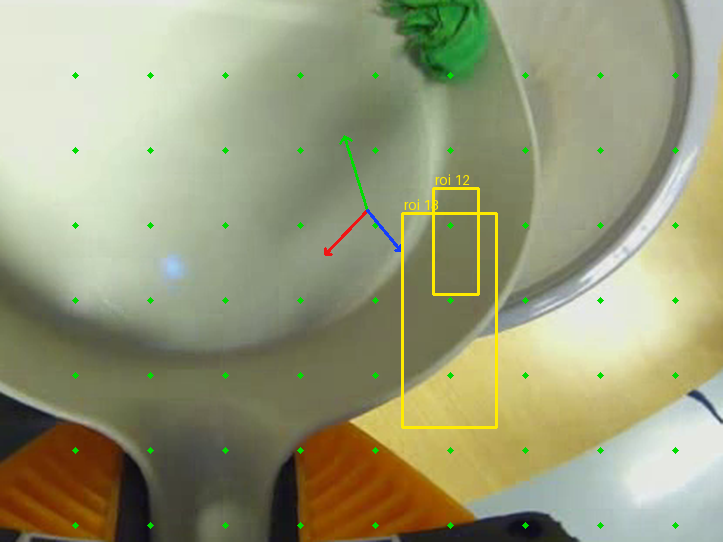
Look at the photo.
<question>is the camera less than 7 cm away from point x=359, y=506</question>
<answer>No.</answer>
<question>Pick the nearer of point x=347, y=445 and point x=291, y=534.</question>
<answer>Point x=291, y=534.</answer>
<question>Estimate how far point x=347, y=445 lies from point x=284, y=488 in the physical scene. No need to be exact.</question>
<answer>2 cm.</answer>
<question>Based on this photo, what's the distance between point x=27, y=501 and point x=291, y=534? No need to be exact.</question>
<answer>5 cm.</answer>
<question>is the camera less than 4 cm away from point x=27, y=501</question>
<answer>No.</answer>
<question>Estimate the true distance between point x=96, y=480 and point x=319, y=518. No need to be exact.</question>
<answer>4 cm.</answer>
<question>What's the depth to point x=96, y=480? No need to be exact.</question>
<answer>10 cm.</answer>
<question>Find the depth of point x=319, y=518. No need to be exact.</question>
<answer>10 cm.</answer>
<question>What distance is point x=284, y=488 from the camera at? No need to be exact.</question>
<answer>10 cm.</answer>
